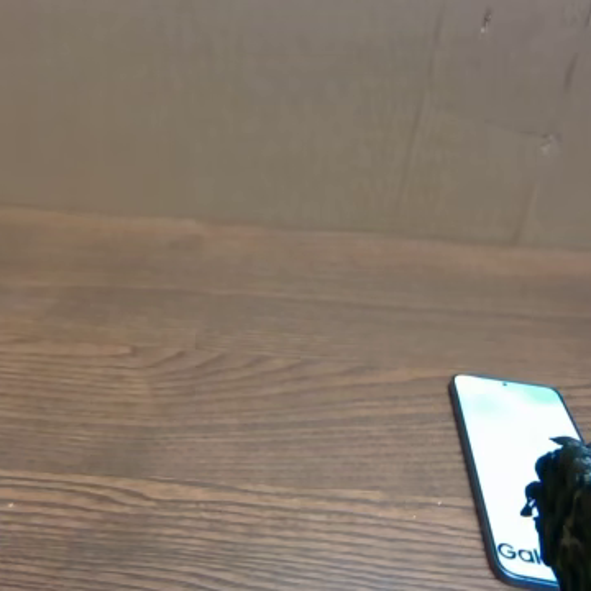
[INFO] the phone seen at x=513, y=412 distance (gripper tips): 32 centimetres
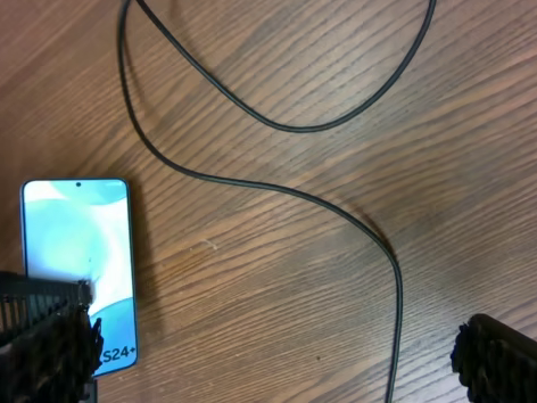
[INFO] the phone seen at x=76, y=210 distance (gripper tips): 27 centimetres
